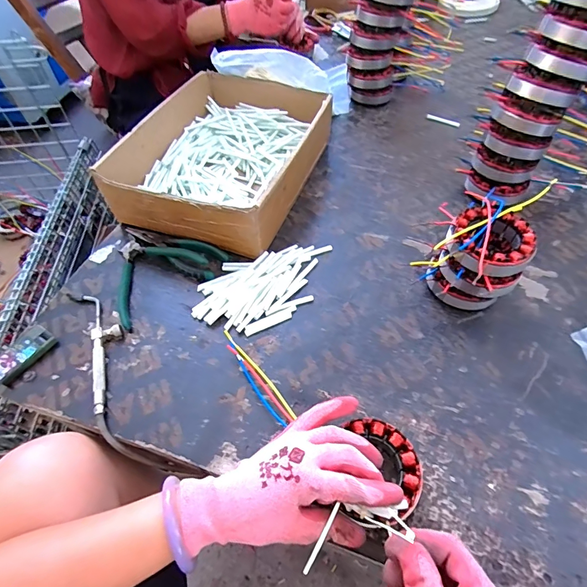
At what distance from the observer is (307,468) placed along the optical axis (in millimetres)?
289

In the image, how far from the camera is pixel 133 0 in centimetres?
78.7

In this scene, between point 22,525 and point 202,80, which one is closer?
point 22,525

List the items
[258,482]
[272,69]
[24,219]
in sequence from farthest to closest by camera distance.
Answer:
1. [24,219]
2. [272,69]
3. [258,482]

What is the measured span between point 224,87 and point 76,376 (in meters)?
0.532

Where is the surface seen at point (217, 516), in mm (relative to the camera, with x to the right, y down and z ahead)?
(-57, 169, 285)

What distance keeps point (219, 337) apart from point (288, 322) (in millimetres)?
84

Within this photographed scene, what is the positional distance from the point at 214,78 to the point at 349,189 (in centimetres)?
30.9

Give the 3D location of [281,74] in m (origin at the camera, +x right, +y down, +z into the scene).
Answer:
(-0.021, -0.367, 0.632)

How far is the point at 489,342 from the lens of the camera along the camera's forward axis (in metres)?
0.433

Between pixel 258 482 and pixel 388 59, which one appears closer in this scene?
pixel 258 482

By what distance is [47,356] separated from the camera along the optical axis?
1.423 ft

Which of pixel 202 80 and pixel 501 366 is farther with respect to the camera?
pixel 202 80

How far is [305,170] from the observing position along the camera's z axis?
0.574 m

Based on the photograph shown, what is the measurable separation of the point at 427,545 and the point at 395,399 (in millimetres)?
155

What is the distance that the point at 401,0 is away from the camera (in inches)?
24.82

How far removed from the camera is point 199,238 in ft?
1.691

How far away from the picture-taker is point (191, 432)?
1.232 ft

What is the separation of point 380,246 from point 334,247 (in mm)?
65

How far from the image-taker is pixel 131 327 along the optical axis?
44.8 cm

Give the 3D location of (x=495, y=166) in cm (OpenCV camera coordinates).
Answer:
(29.3, -18.4, 54.6)

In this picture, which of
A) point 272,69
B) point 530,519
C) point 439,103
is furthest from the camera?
point 439,103

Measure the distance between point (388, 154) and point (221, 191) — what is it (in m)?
0.305
